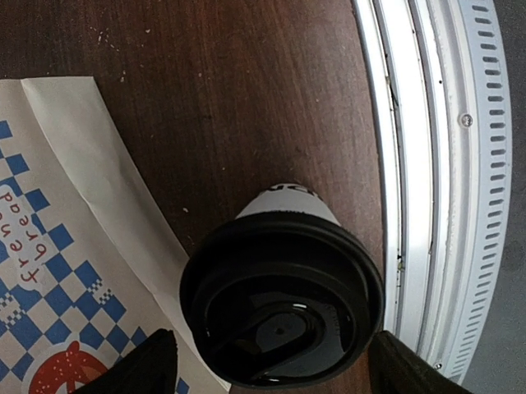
Q: Would the checkered paper bag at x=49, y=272 remain out ahead of the end effector after it moves 3.1 centimeters forward?
A: No
Q: What left-right and up-down translation of the end effector aligns it with the checkered paper bag, leaving depth alone, in cm?
A: left by 10, up by 2
Q: Under 3.6 centimeters from my fingertips to the lidded cup?
A: Yes
